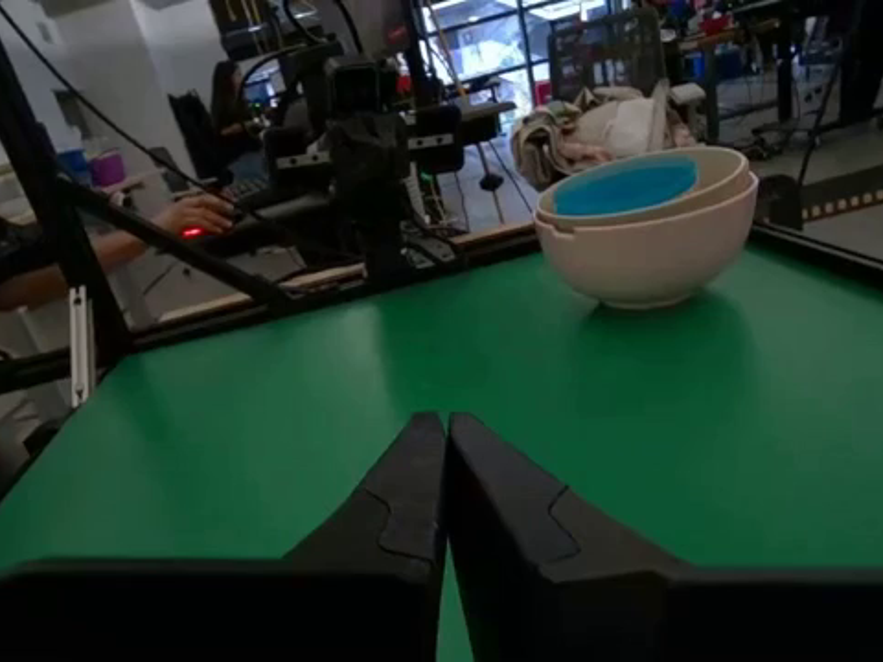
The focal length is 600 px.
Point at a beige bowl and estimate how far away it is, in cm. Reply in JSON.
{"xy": [635, 265], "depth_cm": 46.9}
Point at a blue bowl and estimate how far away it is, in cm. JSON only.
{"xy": [631, 186], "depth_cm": 55.8}
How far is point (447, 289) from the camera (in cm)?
69.7
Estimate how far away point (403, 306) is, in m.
0.683
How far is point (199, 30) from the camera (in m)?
4.604
